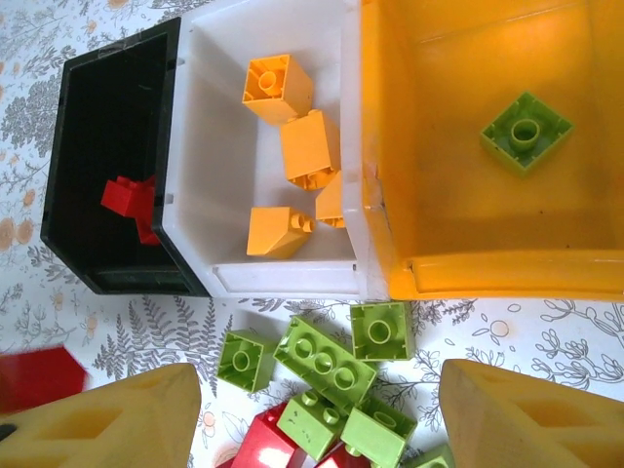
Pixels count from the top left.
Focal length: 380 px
(1) If y coordinates were measured upward from the bottom edge of the photo, which of the orange lego at <278, 93> or the red lego at <127, 197> would have the larger y?
Options: the orange lego | the red lego
Solution: the orange lego
(2) Suppose the photo is turned upside down. Does the red lego at <127, 197> end up nearer the top than the orange lego at <278, 93>?
Options: yes | no
Solution: yes
(3) Would you be wrong to say the red lego at <127, 197> is in neither the centre nor the left of the picture?
Options: yes | no
Solution: yes
(4) In a mirror-image copy of this picture, where would the green lego at <529, 131> be relative to the orange lego at <278, 93>: right or left?
Options: left | right
Solution: left
(5) Suppose a half-photo thumbnail must include the red lego at <127, 197>. Which half, right or left, should it show?
Options: left | right
Solution: left
